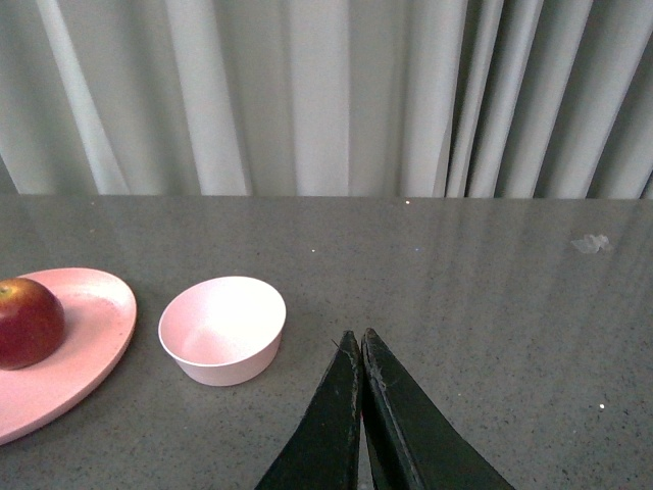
Comparing how far the point at (x=126, y=402) and the point at (x=89, y=106) are from the camera, the nearer is the point at (x=126, y=402).
The estimated distance from the point at (x=487, y=467) to the point at (x=126, y=402) is 37.7 centimetres.
In this photo, of the point at (x=427, y=347) and the point at (x=533, y=406), the more distant one is the point at (x=427, y=347).
